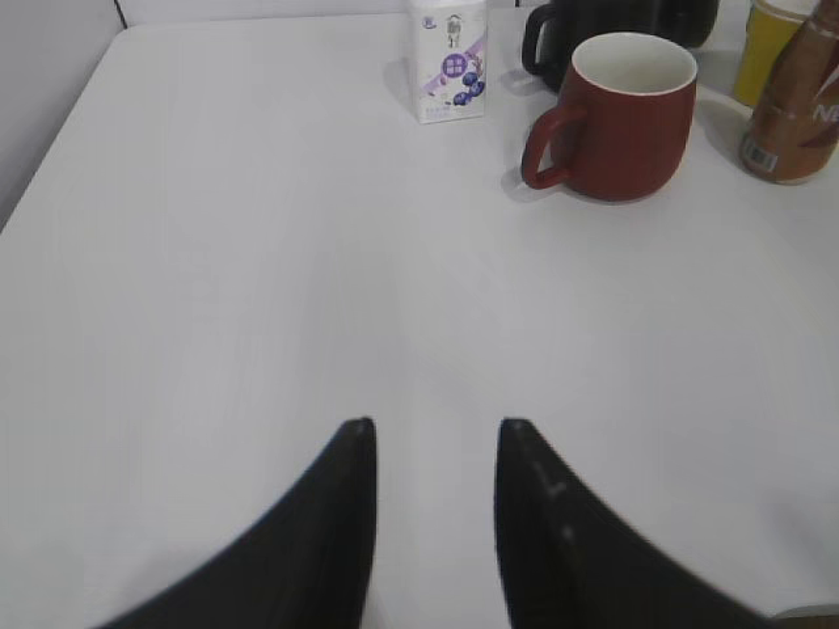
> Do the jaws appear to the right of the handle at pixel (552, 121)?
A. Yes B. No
B.
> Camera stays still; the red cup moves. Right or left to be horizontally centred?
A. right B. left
B.
